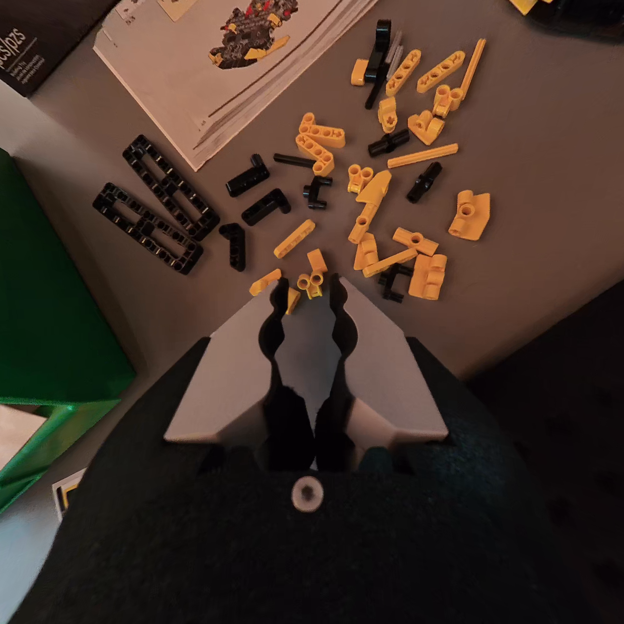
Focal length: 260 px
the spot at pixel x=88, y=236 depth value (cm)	21.0
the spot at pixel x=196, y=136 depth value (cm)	20.0
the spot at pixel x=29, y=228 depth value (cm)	19.1
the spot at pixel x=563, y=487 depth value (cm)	10.3
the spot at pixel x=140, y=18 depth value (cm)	23.4
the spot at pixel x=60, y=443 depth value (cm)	14.1
